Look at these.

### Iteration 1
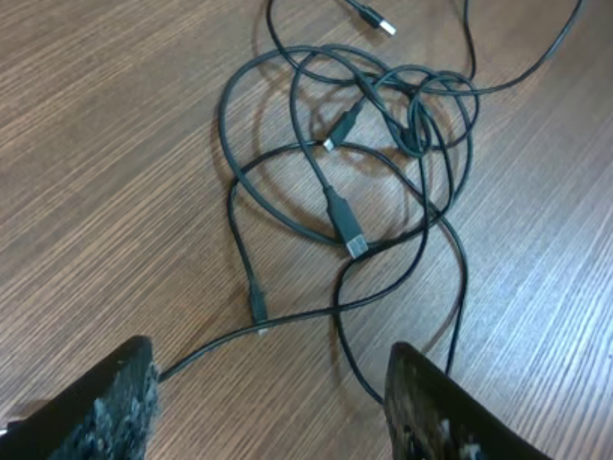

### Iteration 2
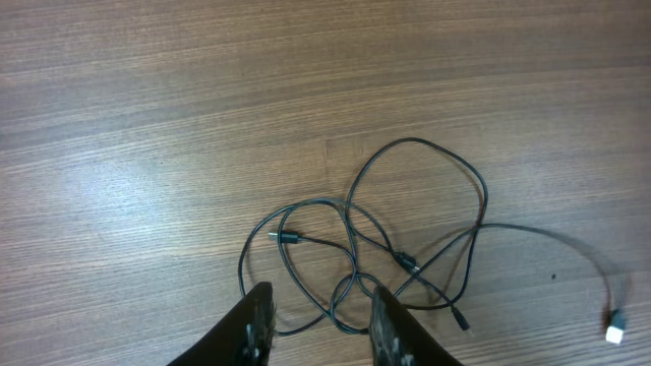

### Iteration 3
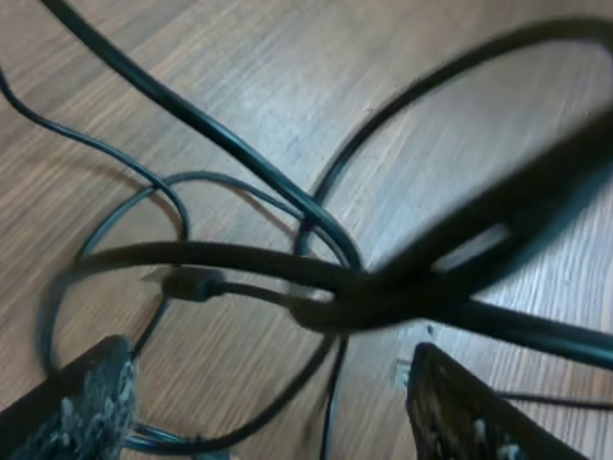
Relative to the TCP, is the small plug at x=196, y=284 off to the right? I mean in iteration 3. No.
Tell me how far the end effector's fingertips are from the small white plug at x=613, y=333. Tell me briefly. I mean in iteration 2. I'd put it at 43.3 cm.
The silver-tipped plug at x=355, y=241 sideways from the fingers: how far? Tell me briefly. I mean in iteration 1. For the silver-tipped plug at x=355, y=241: 5.0 cm to the right.
